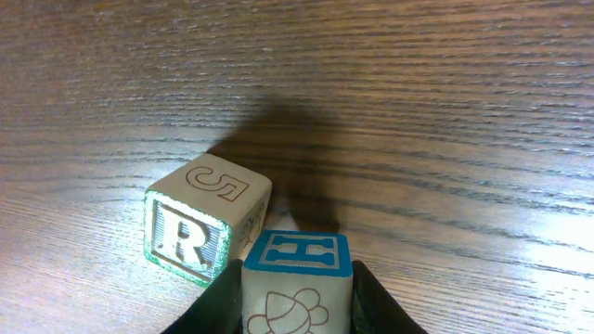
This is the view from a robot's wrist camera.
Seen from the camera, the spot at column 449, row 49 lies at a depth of 0.078 m.
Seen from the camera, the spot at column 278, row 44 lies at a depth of 0.090 m.
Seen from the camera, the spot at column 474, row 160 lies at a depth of 0.087 m.
